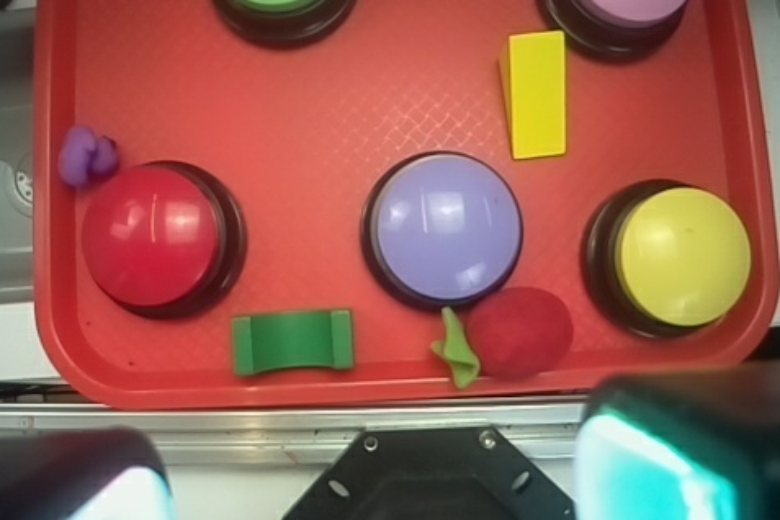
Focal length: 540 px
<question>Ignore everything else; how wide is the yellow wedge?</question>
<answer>3.3 centimetres</answer>
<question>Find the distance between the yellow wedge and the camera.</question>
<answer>29.2 centimetres</answer>
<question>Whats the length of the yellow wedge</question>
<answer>6.6 centimetres</answer>
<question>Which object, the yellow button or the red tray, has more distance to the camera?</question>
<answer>the red tray</answer>
